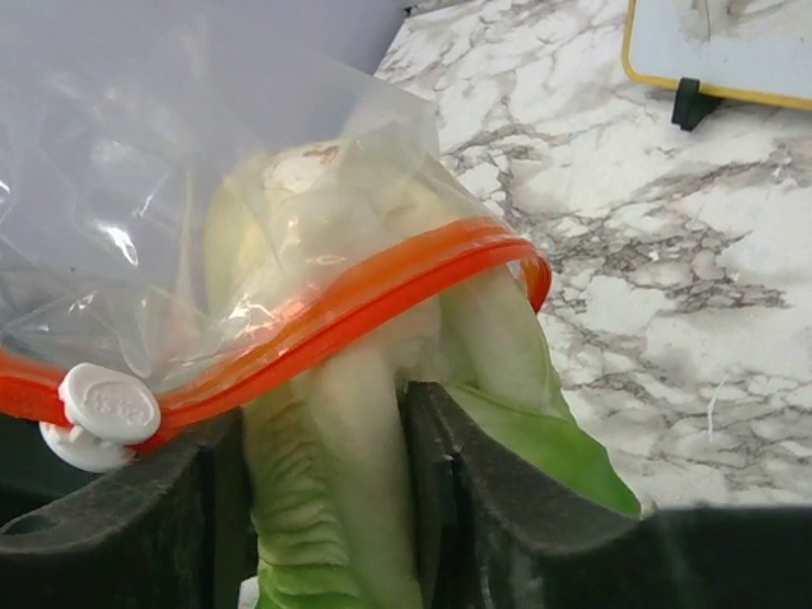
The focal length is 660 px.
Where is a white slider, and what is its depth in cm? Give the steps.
Pixel: (111, 406)
Edges: (77, 467), (125, 374)
Size in pixels = √((125 − 77)² + (467 − 374)²) = 105 px
True size ≈ 1.8 cm
Depth = focal length × true size ÷ size in pixels = 660 × 1.8 ÷ 105 = 11.3 cm
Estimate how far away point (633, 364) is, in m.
0.409
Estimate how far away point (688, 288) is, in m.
0.408
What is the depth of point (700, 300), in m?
0.399
